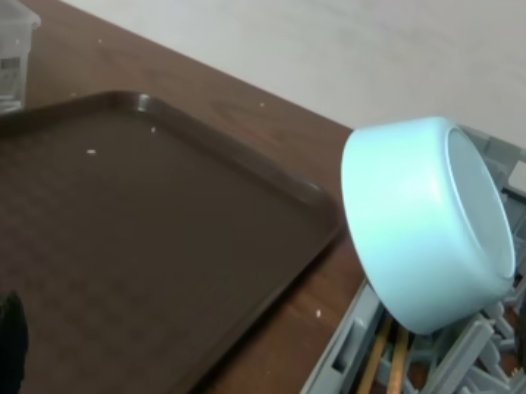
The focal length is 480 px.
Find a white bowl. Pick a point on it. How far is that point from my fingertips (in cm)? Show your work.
Where the fingertips would meet: pixel (273, 331), depth ≈ 9.5 cm
White bowl: pixel (423, 210), depth ≈ 21.3 cm
Forward = object depth - fingertip depth = 21.3 - 9.5 = 11.8 cm
Right of the fingertips ≈ 6.7 cm
Down from the fingertips ≈ -1.1 cm
Straight-line distance = √(forward² + right² + down²) = √(11.8² + 6.7² + (-1.1)²) = 13.6 cm
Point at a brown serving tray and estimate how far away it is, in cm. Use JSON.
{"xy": [88, 203], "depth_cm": 37.9}
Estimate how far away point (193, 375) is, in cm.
27.2
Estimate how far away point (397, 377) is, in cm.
27.9
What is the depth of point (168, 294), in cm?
32.1
